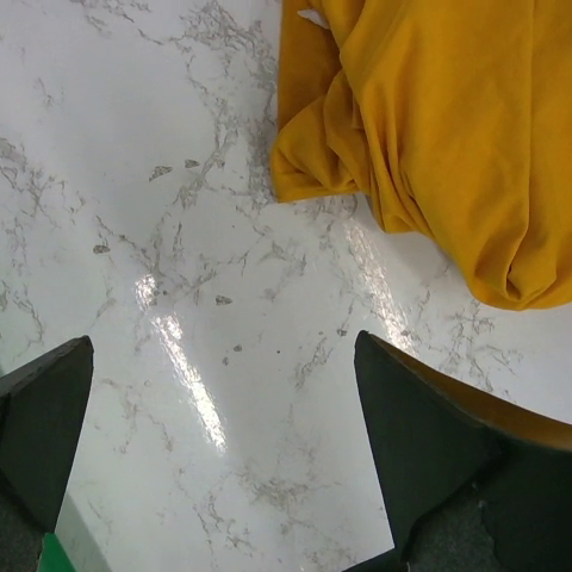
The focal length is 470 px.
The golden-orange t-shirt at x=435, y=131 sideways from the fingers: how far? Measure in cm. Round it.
Right by 11cm

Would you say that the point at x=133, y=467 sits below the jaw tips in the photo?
Yes

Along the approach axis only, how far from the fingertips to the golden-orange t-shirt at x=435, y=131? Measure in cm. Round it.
13cm

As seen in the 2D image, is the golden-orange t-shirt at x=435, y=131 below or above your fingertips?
Above

